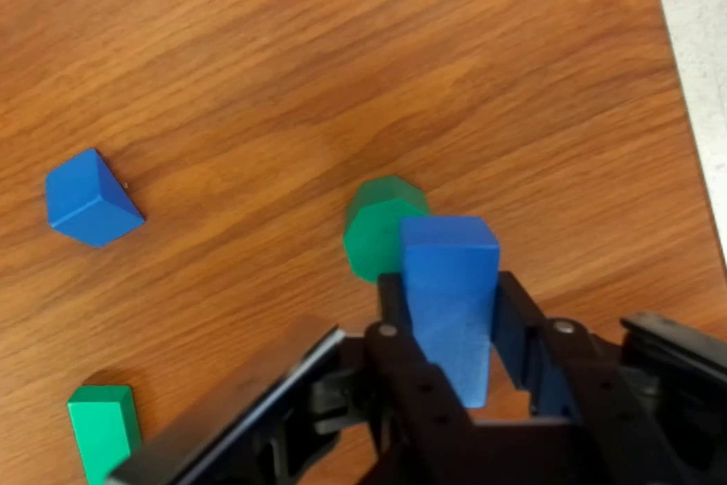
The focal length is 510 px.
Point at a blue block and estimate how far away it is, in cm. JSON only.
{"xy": [92, 212], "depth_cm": 22.5}
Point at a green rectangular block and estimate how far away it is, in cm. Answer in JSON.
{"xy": [102, 404], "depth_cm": 26.9}
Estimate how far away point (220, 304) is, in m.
0.264
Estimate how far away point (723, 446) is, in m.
0.104
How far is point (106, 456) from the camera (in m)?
0.282
